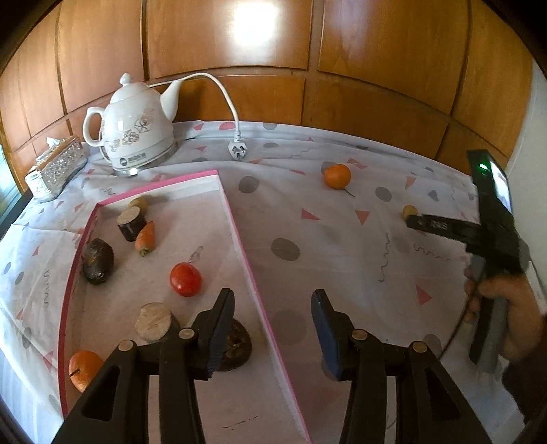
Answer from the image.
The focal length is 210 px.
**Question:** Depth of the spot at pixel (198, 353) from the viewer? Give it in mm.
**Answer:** The spot at pixel (198, 353) sits about 68 millimeters away.

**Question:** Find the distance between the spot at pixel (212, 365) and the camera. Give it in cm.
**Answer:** Roughly 7 centimeters.

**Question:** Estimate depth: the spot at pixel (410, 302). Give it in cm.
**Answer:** About 18 centimeters.

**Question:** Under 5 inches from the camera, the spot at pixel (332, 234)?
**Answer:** No

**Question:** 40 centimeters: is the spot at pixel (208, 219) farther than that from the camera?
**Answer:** No

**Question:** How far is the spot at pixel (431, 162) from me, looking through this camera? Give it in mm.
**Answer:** About 406 millimeters.

